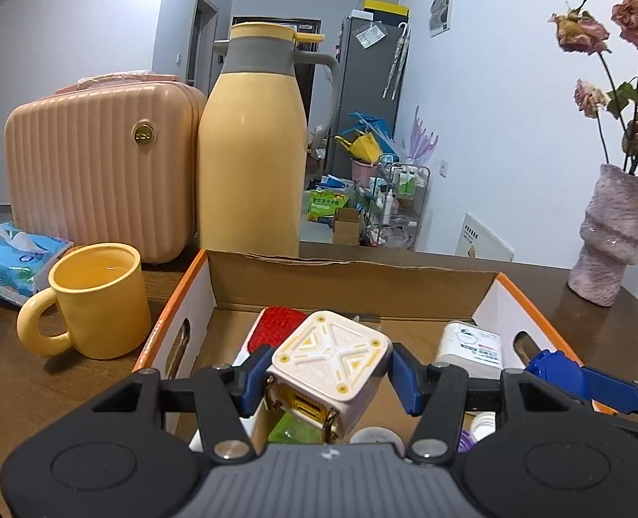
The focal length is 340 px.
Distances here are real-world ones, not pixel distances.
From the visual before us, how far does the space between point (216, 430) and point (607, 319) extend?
616 millimetres

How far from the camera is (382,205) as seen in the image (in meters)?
2.08

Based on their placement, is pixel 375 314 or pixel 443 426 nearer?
pixel 443 426

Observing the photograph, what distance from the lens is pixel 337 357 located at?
0.421 ft

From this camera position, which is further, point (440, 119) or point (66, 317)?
point (440, 119)

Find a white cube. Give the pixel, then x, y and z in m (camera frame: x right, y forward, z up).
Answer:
[329,364], at (0.004, 0.126, -0.040)

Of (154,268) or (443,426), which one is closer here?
(443,426)

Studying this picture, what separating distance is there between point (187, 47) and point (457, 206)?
2.84 m

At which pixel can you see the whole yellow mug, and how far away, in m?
[93, 301], 0.235 m

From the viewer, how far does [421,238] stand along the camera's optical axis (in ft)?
6.59

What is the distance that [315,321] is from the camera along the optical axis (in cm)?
14.5

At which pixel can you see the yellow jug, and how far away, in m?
(250, 147), 0.358 m

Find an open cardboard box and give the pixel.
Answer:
(352, 278)

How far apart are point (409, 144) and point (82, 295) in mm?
2446

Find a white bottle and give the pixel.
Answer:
(469, 350)

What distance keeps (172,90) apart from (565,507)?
1.409 feet

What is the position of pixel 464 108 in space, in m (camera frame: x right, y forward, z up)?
(0.725, 1.484, 0.768)

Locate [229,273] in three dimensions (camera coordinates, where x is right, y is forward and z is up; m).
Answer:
(-0.092, 0.338, -0.014)

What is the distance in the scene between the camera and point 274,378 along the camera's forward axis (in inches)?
4.87

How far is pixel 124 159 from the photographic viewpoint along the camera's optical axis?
13.38 inches

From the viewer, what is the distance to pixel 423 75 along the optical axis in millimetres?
2072

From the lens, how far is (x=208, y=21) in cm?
308.4
